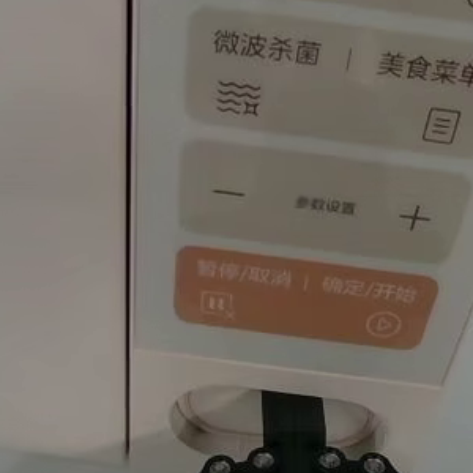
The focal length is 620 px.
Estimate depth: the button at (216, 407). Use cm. 16.3 centimeters
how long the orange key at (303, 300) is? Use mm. 58 millimeters
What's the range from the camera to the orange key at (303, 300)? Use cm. 14.1 centimeters
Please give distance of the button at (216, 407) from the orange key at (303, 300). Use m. 0.045 meters
